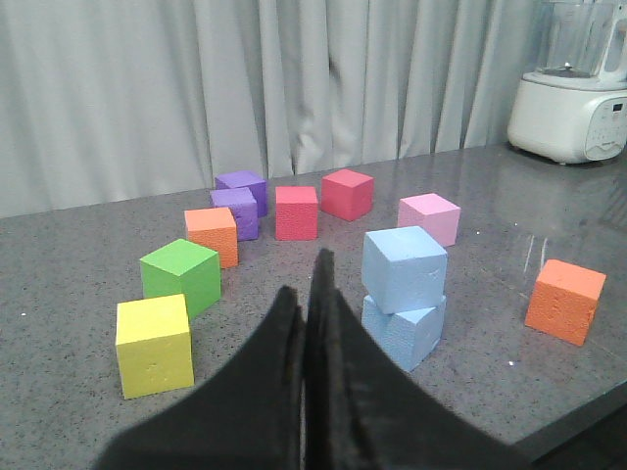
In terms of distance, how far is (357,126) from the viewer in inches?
38.41

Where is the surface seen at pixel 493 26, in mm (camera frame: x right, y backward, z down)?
(381, -1031, -397)

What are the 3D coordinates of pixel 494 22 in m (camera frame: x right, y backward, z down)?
(0.381, -1.027, -0.406)

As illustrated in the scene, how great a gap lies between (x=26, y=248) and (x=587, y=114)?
3.359 ft

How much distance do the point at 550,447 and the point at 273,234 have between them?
0.433 meters

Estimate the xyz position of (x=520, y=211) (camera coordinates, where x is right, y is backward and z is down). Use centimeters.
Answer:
(35.2, -82.3, -0.2)

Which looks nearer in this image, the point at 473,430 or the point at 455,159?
the point at 473,430

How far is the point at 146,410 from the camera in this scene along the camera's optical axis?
417 millimetres

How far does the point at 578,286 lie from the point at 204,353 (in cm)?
39.1

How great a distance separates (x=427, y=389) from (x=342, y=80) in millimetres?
638

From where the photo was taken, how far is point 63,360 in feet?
1.539

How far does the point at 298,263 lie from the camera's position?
2.117ft

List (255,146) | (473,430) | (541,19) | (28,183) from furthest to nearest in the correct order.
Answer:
(541,19)
(255,146)
(28,183)
(473,430)

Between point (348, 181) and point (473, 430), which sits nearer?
point (473, 430)

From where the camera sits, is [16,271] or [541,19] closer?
[16,271]

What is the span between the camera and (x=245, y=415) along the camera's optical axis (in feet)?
0.212

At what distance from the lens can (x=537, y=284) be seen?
515mm

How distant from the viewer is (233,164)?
876 mm

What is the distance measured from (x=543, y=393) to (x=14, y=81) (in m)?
0.766

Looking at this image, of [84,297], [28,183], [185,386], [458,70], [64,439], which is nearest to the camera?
[64,439]

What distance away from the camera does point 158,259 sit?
1.724 feet

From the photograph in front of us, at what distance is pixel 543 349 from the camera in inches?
19.81

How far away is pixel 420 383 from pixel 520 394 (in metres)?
0.091
